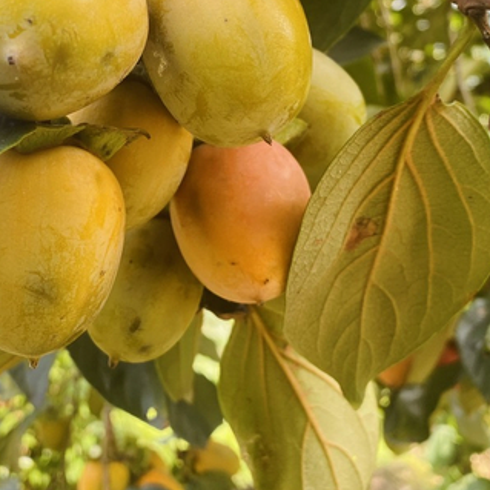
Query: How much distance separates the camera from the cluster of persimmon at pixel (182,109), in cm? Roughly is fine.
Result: around 26 centimeters
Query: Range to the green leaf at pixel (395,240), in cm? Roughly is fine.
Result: around 32 centimeters
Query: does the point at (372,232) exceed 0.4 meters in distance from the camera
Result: no
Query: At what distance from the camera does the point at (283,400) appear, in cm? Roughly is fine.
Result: around 37 centimeters
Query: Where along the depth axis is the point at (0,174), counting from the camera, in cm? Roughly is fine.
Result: around 25 centimeters
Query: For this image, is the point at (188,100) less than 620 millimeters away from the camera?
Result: yes
